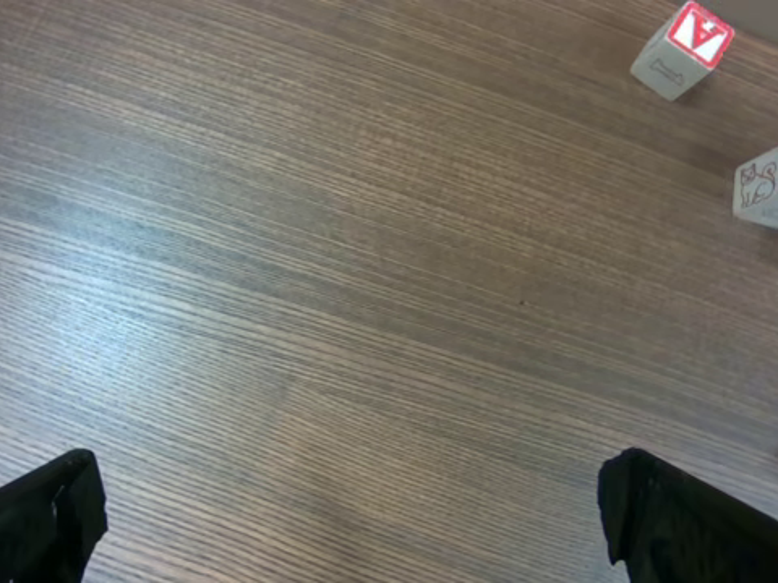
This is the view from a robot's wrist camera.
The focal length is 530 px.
**How big a vertical shift, in the end effector's frame, aims the gripper at the red cube @ (x=684, y=47)?**
up: 6.8 cm

**Which way must you shift to be aligned with the red cube @ (x=684, y=47): left or right?**
right

**Is the red cube @ (x=684, y=47) beyond where the jaws end up after a 53 cm advance along their pointing direction? Answer yes or no.**
no

